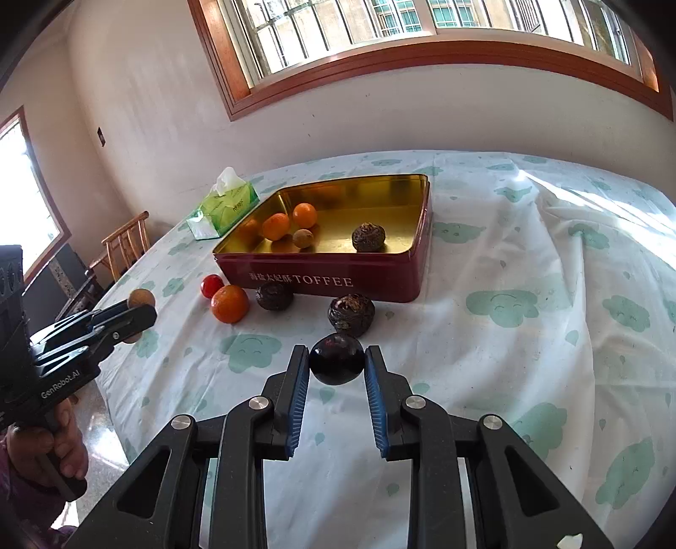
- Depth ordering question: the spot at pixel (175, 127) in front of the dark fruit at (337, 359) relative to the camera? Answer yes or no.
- No.
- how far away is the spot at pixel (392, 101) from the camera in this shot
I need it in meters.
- Depth: 0.561 meters.
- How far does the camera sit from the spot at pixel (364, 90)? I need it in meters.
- Maybe 0.569 meters.
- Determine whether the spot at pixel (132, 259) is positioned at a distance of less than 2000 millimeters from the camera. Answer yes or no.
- Yes.
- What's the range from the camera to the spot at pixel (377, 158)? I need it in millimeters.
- 549 millimeters.
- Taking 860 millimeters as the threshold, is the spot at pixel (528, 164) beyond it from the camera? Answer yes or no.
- No.
